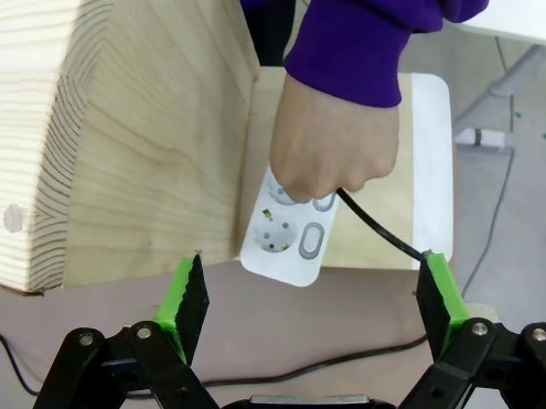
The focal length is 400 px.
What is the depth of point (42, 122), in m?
0.096
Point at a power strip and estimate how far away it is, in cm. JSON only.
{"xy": [292, 237], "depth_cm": 32.7}
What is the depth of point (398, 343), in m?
0.390
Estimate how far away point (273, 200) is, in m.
0.334
